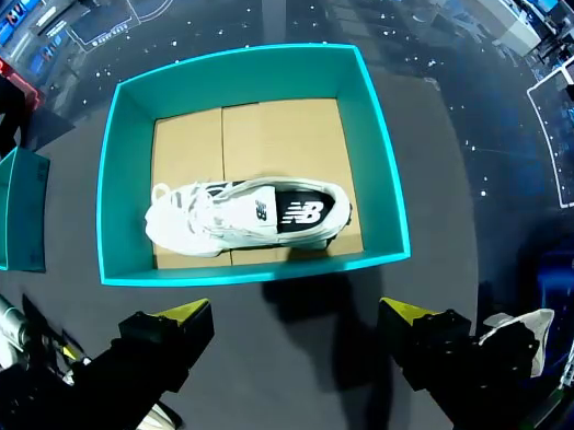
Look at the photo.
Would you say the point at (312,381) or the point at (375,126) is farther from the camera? point at (312,381)
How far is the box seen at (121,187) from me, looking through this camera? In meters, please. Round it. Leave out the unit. 0.28
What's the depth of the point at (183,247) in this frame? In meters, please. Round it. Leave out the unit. 0.30
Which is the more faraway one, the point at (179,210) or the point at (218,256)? point at (218,256)
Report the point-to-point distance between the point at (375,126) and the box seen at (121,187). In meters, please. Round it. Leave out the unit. 0.36
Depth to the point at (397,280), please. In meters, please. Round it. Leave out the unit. 0.36
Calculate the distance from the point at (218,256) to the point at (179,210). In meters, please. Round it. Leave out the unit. 0.11
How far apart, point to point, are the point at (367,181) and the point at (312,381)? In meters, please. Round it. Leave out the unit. 0.35
